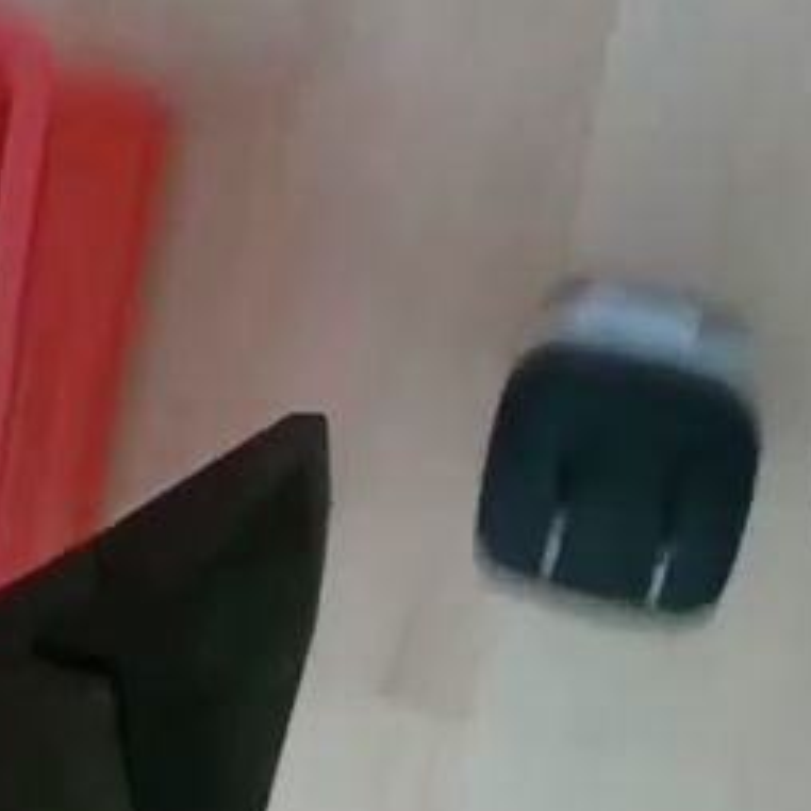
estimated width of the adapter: 3.1 centimeters
